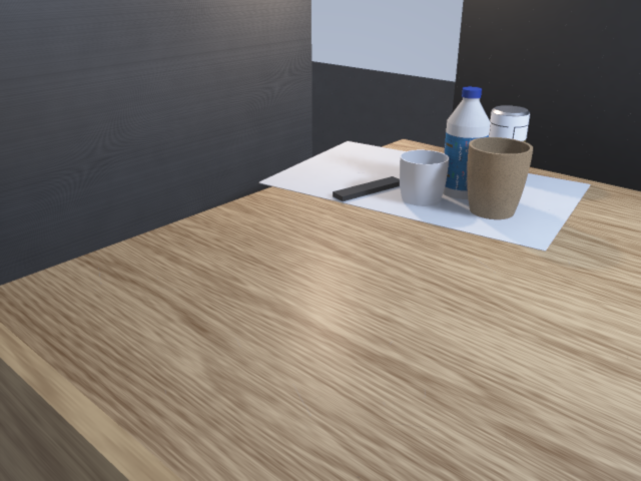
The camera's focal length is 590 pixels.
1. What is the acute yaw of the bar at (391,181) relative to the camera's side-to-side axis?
approx. 35 deg
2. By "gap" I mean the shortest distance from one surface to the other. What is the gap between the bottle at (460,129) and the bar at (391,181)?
approx. 2.6 inches
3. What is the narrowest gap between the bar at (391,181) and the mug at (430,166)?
approx. 0.6 inches
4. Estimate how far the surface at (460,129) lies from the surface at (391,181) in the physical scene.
approx. 6.2 inches
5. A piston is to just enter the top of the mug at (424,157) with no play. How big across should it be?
approx. 3.0 inches
